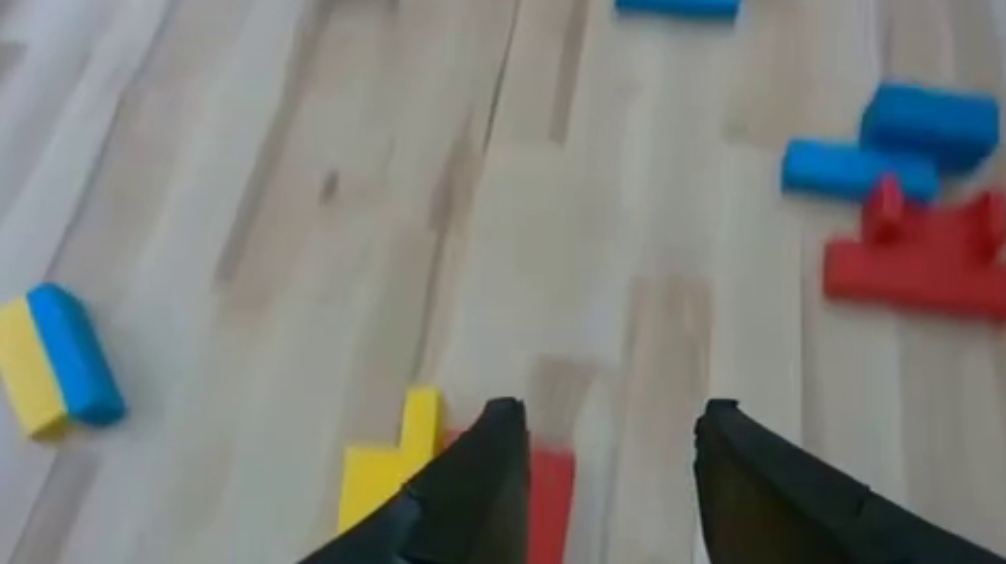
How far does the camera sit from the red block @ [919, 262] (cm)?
It's roughly 34.2 cm from the lens.

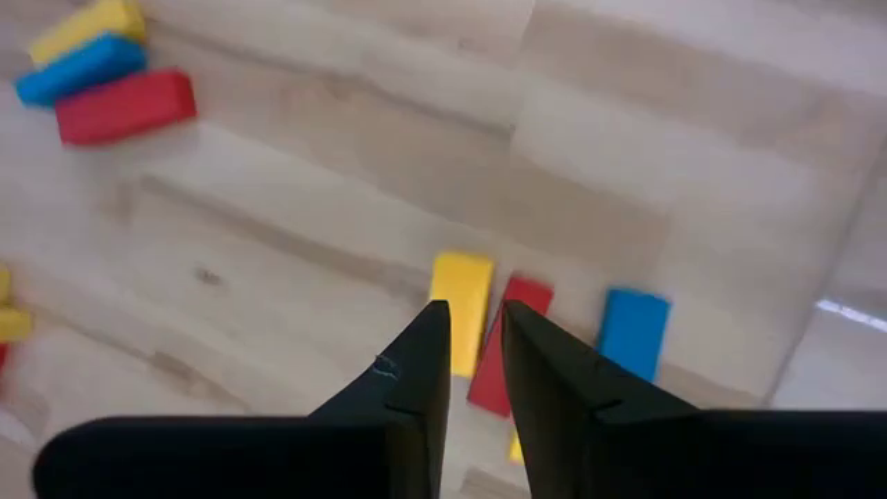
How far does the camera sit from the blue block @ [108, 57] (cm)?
It's roughly 27.1 cm from the lens.

